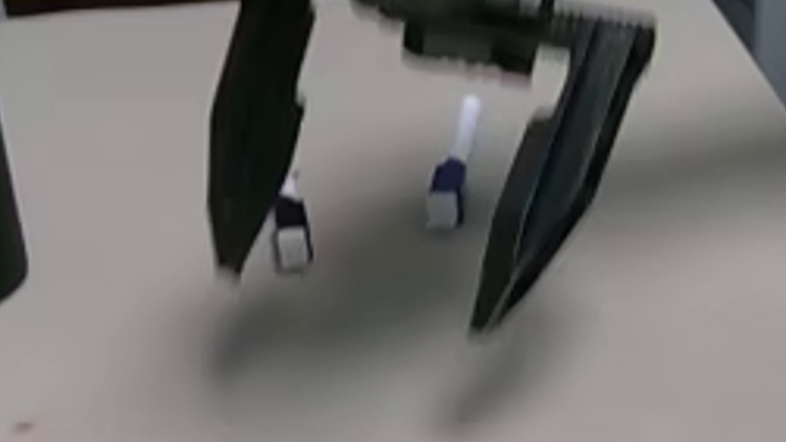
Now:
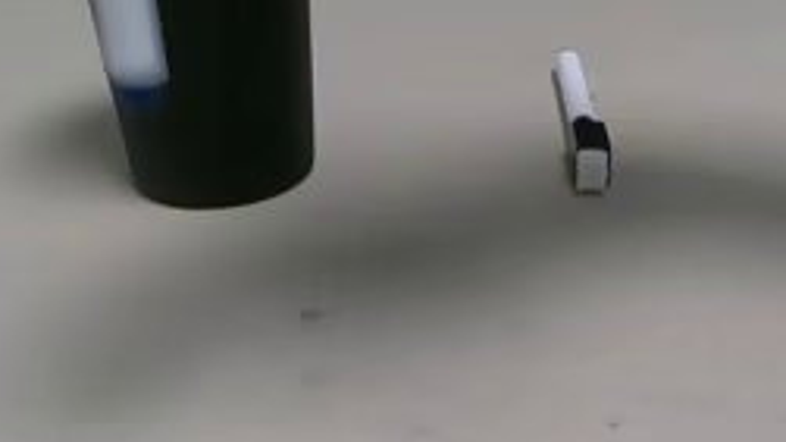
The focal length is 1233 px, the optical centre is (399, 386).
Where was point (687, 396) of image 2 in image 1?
out of view
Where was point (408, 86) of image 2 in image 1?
[120, 180]
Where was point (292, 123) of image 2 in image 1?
out of view
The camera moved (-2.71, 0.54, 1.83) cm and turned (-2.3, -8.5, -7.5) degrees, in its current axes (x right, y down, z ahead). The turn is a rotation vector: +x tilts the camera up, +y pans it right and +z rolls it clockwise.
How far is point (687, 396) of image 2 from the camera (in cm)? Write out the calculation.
In image 1: out of view, so can't triangulate
Estimated depth: about 28.5 cm
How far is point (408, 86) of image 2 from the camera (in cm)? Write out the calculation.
In image 1: (120, 180)
Lens distortion: small
Without the rotation = (120, 180) rotated by (2.3, 8.5, 7.5) degrees = (337, 111)
Parallax in x = 337 - 408 = -71 px
Pixels from centre = 337 - 399 = -62 px
Depth = (focal length * move right - pixels from centre * move ahead) / parallax = (1233 * (-2.71) - (-62) * 1.83) / (-71) = (-3341.43 - (-113.46)) / (-71) = -3227.97 / (-71) = 45.5 cm
